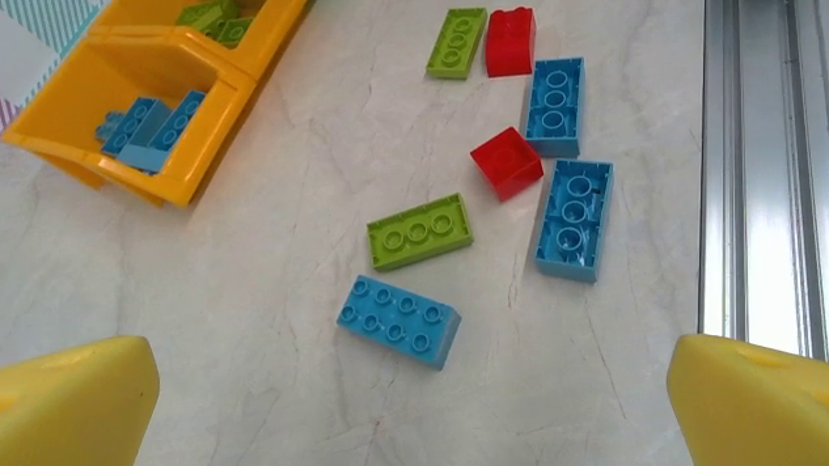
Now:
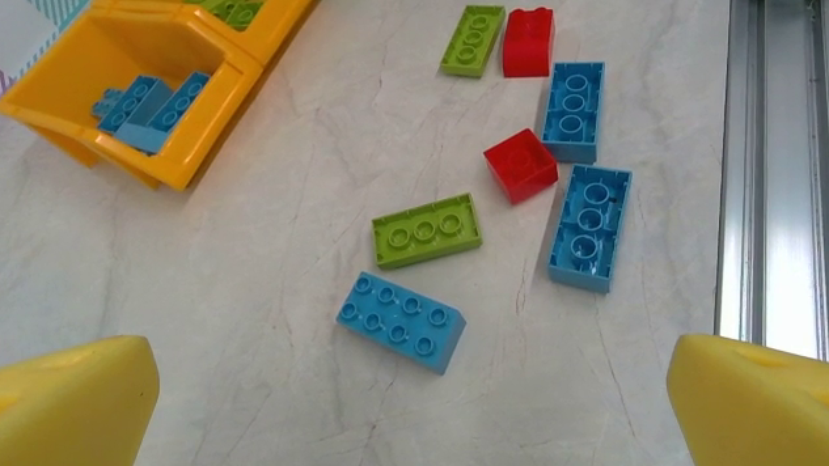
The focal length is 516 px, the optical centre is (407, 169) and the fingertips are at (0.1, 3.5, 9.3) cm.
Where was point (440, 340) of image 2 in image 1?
[436, 337]
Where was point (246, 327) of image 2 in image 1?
[253, 335]
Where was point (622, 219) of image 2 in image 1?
[606, 209]
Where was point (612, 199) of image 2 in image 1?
[595, 191]
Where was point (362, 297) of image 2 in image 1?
[359, 300]
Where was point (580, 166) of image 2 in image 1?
[563, 161]
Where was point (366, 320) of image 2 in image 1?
[364, 321]
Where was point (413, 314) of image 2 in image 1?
[408, 312]
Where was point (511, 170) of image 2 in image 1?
[497, 168]
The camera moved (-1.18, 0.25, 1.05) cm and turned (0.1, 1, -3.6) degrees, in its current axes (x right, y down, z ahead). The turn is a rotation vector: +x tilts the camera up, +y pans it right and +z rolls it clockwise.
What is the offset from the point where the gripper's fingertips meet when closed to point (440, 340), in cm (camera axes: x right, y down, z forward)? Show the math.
Match in image 1: (436, 337)
Lens distortion: small
Without the rotation = (436, 337) rotated by (-0.1, -1, 3.6) degrees = (416, 339)
Disparity in x = 416 − 440 = -24 px
Pixels from centre = 416 − 407 = 9 px
Depth = (focal length × move right − pixels from centre × move ahead) / disparity = (516 × (-1.18) − 9 × 1.05) / (-24) = (-608.88 − 9.45) / (-24) = -618.33 / (-24) = 25.8 cm
Right of the camera = (x − centre x) × depth / focal length = (440 − 407) × 25.8 / 516 = 1.6 cm
Down from the camera = (y − centre y) × depth / focal length = (340 − 169) × 25.8 / 516 = 8.6 cm
From the fingertips = (right, down, depth) − fingertips = (1.6, 8.6, 25.8) − (0.1, 3.5, 9.3) = (1.5, 5.1, 16.5) cm
Between the fingers? no
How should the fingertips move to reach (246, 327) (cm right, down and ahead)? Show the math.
Match in image 1: (253, 335)
Lens distortion: small
Without the rotation = (253, 335) rotated by (-0.1, -1, 3.6) degrees = (233, 327)
Disparity in x = 233 − 246 = -13 px
Pixels from centre = 233 − 407 = -174 px
Depth = (focal length × move right − pixels from centre × move ahead) / disparity = (516 × (-1.18) − (-174) × 1.05) / (-13) = (-608.88 − (-182.7)) / (-13) = -426.18 / (-13) = 32.8 cm
Right of the camera ≈ -10.3 cm
Down from the camera ≈ 10.2 cm
From the fingertips = (right, down, depth) − fingertips = (-10.3, 10.2, 32.8) − (0.1, 3.5, 9.3) = (-10.4, 6.7, 23.5) cm
Between the fingers? no
